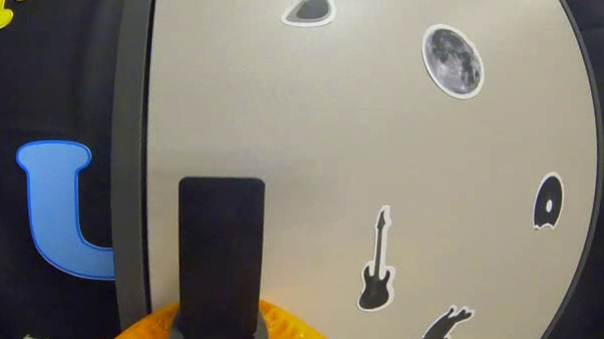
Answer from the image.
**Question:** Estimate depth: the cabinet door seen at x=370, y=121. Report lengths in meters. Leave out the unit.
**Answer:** 0.153

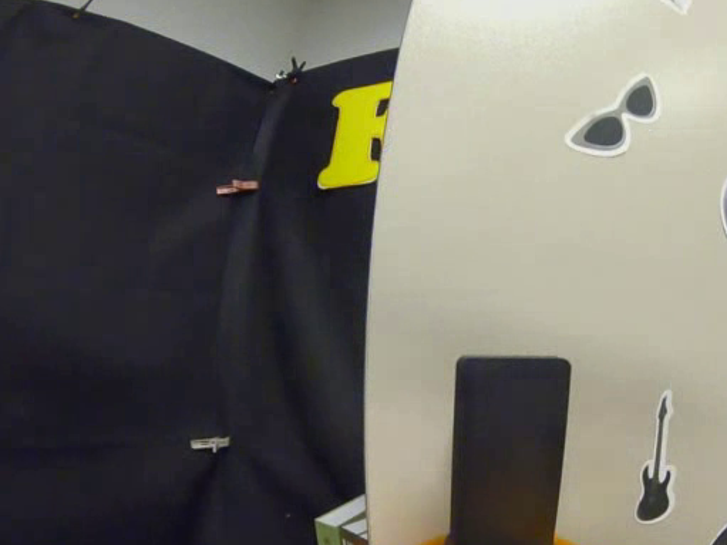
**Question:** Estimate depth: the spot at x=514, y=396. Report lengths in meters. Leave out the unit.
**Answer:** 0.106

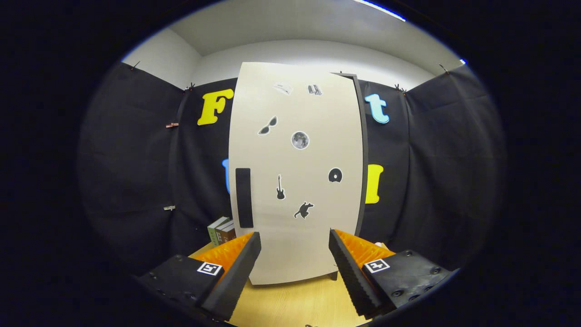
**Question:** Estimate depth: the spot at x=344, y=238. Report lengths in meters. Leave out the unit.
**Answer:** 0.124

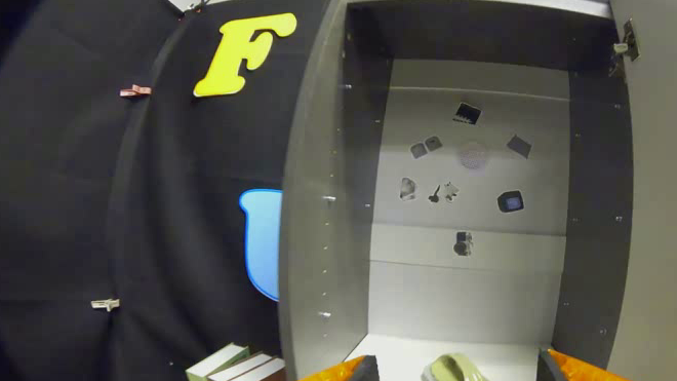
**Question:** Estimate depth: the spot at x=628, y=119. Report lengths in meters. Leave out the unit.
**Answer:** 0.266

